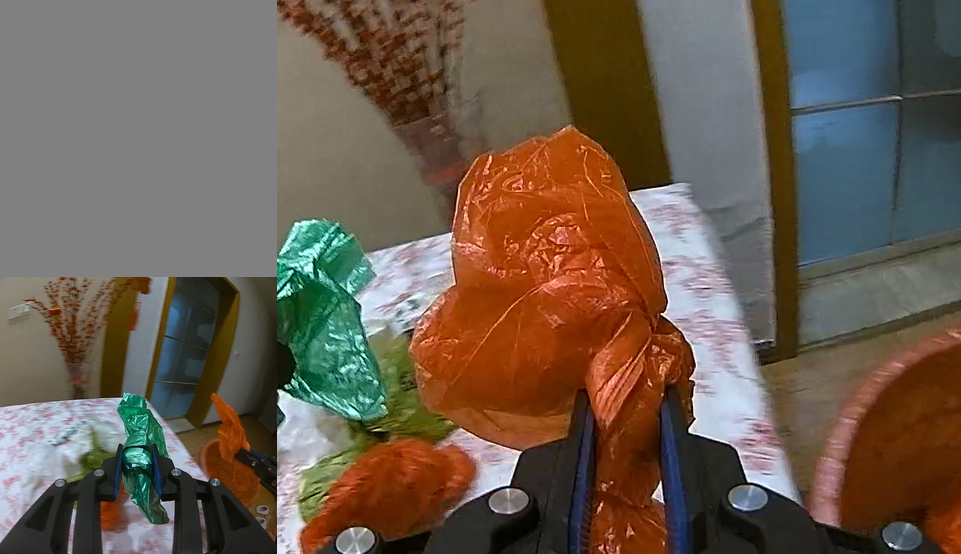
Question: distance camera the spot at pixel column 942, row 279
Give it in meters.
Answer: 1.371

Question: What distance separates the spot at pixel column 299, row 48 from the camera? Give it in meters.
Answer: 0.757

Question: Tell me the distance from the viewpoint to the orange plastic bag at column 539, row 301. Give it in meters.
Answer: 0.122

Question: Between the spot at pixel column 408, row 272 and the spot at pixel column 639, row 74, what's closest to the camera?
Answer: spot at pixel column 408, row 272

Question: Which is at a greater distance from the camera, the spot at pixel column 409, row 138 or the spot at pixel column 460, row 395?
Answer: spot at pixel column 409, row 138

